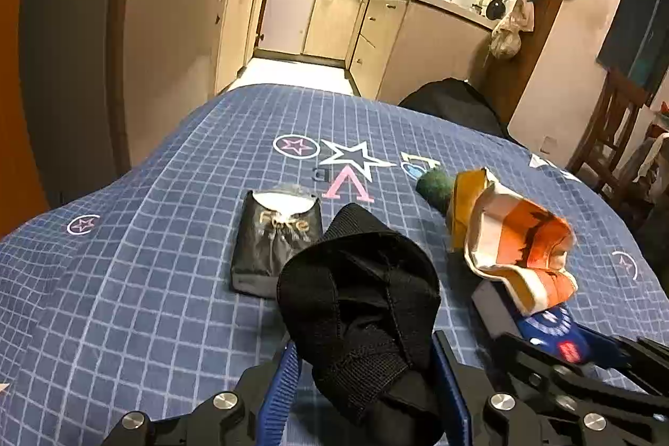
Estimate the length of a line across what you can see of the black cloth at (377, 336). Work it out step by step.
Physical size ≈ 5.6 cm
Opposite edges: (322, 392), (437, 277)
Size in the image = √((437 - 322)² + (392 - 277)²) = 163 px
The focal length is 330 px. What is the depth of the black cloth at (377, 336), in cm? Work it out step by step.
Distance = focal length × physical size / size in the image = 330 × 5.6 / 163 = 11.3 cm
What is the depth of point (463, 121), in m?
1.17
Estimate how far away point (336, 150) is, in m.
0.30
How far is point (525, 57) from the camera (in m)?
1.13
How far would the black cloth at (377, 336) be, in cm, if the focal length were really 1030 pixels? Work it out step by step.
Distance = focal length × physical size / size in the image = 1030 × 5.6 / 163 = 35.4 cm
